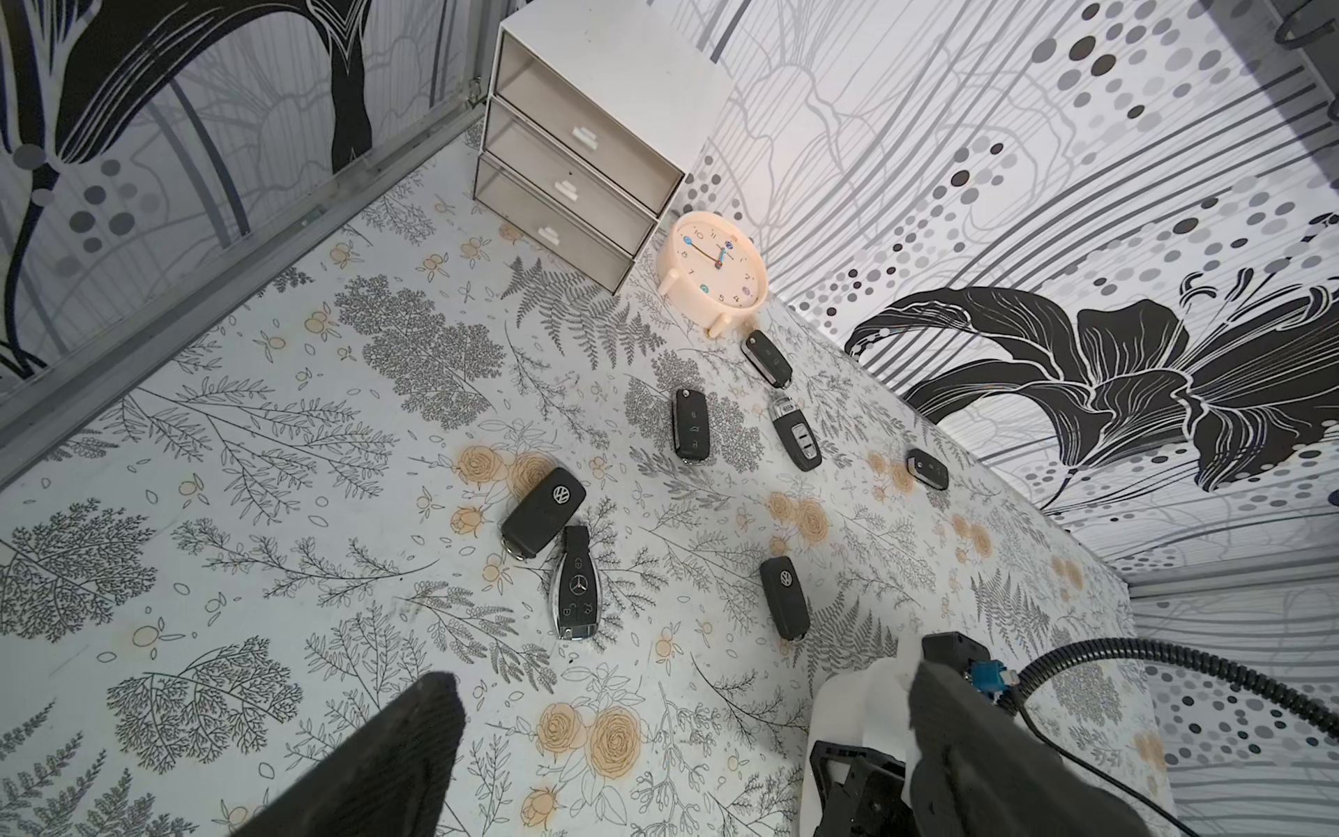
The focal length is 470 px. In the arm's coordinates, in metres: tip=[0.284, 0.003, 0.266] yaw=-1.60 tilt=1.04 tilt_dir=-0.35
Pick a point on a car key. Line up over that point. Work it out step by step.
Car key: at (788, 420)
Spot straight below the gripper: (483, 690)
Offset right in the image ≈ 0.262 m
Offset up in the image ≈ 0.238 m
Image right, in the arm's axes = (cos(yaw), sin(yaw)) = (cos(-1.60), sin(-1.60)) = (-0.029, -1.000)
Image up, in the arm's axes = (-sin(yaw), cos(yaw)) = (1.000, -0.029)
Move = offset right × image right + offset up × image up = 0.262 × (-0.029, -1.000) + 0.238 × (1.000, -0.029) = (0.230, -0.269) m
New position = tip + move = (0.284, 0.003) + (0.230, -0.269) = (0.514, -0.266) m
Distance to move = √(0.230² + (-0.269)²) = 0.354 m
Lined up before moving (within 0.02 m)? 0.354 ≥ 0.02, so no
